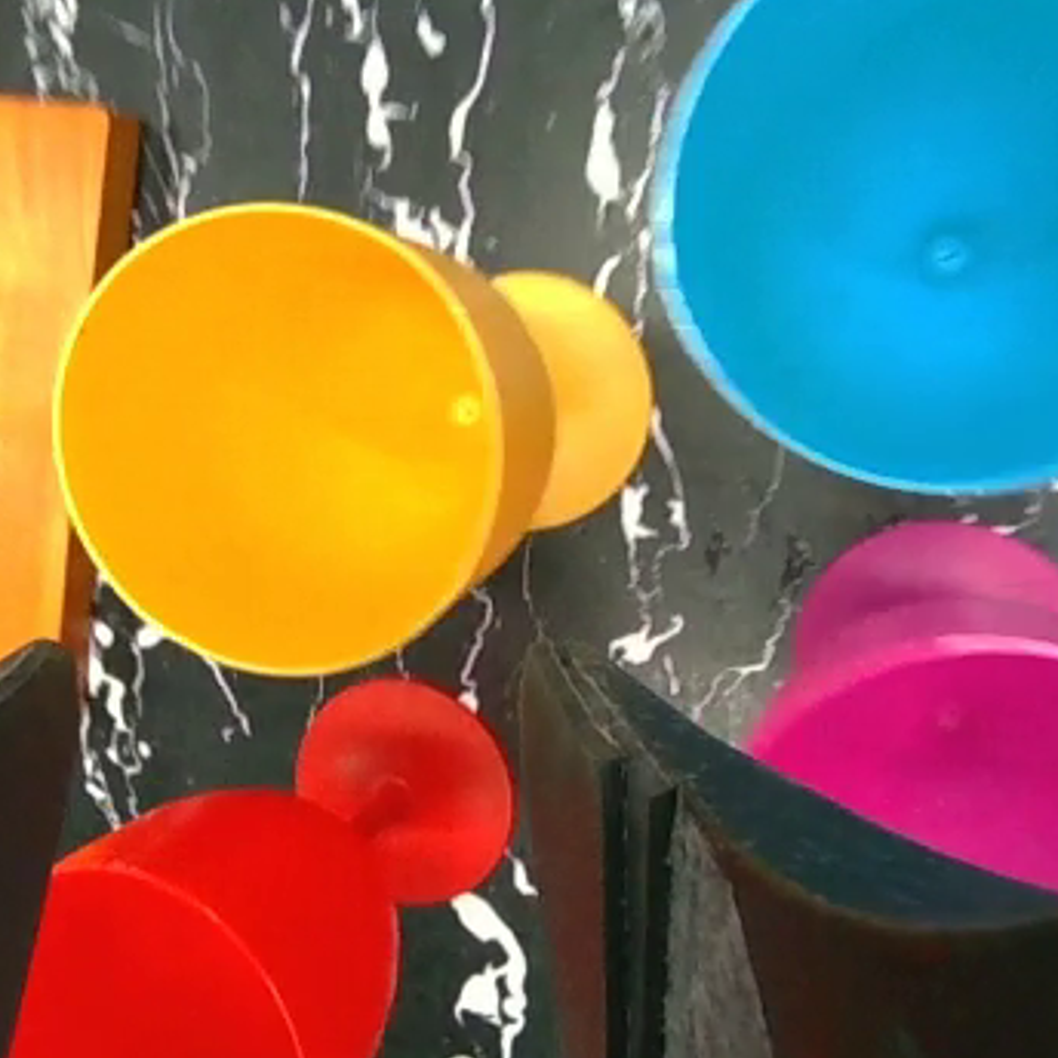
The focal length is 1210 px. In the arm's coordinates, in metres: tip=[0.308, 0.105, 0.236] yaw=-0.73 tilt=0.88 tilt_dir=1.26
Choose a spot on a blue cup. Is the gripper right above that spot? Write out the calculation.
Blue cup: at (998, 173)
Where the gripper would land: (470, 589)
Error right in the picture ≈ 0.081 m
Error up in the picture ≈ 0.077 m
Picture right, in the arm's axes = (cos(yaw), sin(yaw)) = (cos(-0.73), sin(-0.73)) = (0.745, -0.667)
Picture up, in the arm's axes = (-sin(yaw), cos(yaw)) = (0.667, 0.745)
Move = error right × picture right + error up × picture up = 0.081 × (0.745, -0.667) + 0.077 × (0.667, 0.745) = (0.112, 0.003) m
Target = tip + move = (0.308, 0.105) + (0.112, 0.003) = (0.420, 0.108) m
Length of the move = √(0.112² + 0.003²) = 0.112 m
Lined up (within 0.02 m)? 0.112 ≥ 0.02, so no
